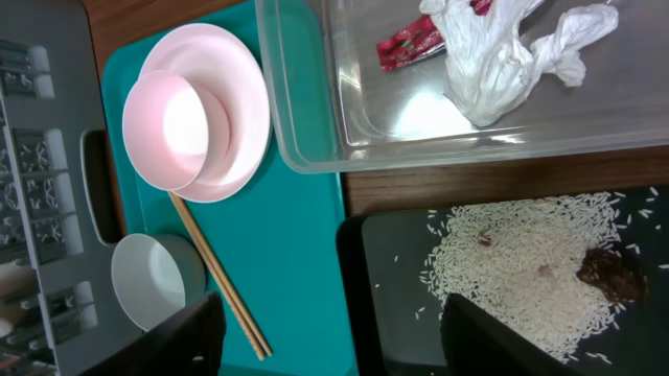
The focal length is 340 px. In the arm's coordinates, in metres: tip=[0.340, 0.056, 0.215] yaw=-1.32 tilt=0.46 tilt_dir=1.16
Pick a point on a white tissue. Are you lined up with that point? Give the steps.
White tissue: at (496, 69)
Spot straight below the gripper: (425, 191)
Offset right in the image ≈ 0.046 m
Offset up in the image ≈ 0.091 m
Image right, in the arm's axes = (cos(yaw), sin(yaw)) = (cos(-1.32), sin(-1.32)) = (0.248, -0.969)
Image up, in the arm's axes = (-sin(yaw), cos(yaw)) = (0.969, 0.248)
Move = offset right × image right + offset up × image up = 0.046 × (0.248, -0.969) + 0.091 × (0.969, 0.248) = (0.100, -0.022) m
Target = tip + move = (0.340, 0.056) + (0.100, -0.022) = (0.440, 0.034) m
Distance to move = √(0.100² + (-0.022)²) = 0.102 m
Lined up (within 0.02 m)? 0.102 ≥ 0.02, so no
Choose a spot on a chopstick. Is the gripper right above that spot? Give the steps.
Chopstick: at (254, 334)
Spot straight below the gripper: (425, 191)
Offset right in the image ≈ -0.183 m
Offset up in the image ≈ -0.180 m
Image right, in the arm's axes = (cos(yaw), sin(yaw)) = (cos(-1.32), sin(-1.32)) = (0.248, -0.969)
Image up, in the arm's axes = (-sin(yaw), cos(yaw)) = (0.969, 0.248)
Move = offset right × image right + offset up × image up = -0.183 × (0.248, -0.969) + (-0.180) × (0.969, 0.248) = (-0.220, 0.133) m
Target = tip + move = (0.340, 0.056) + (-0.220, 0.133) = (0.120, 0.189) m
Distance to move = √((-0.220)² + 0.133²) = 0.257 m
Lined up (within 0.02 m)? 0.257 ≥ 0.02, so no
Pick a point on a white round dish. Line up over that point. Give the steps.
White round dish: at (159, 282)
Spot straight below the gripper: (425, 191)
Offset right in the image ≈ -0.325 m
Offset up in the image ≈ -0.141 m
Image right, in the arm's axes = (cos(yaw), sin(yaw)) = (cos(-1.32), sin(-1.32)) = (0.248, -0.969)
Image up, in the arm's axes = (-sin(yaw), cos(yaw)) = (0.969, 0.248)
Move = offset right × image right + offset up × image up = -0.325 × (0.248, -0.969) + (-0.141) × (0.969, 0.248) = (-0.217, 0.280) m
Target = tip + move = (0.340, 0.056) + (-0.217, 0.280) = (0.123, 0.336) m
Distance to move = √((-0.217)² + 0.280²) = 0.354 m
Lined up before moving (within 0.02 m)? 0.354 ≥ 0.02, so no
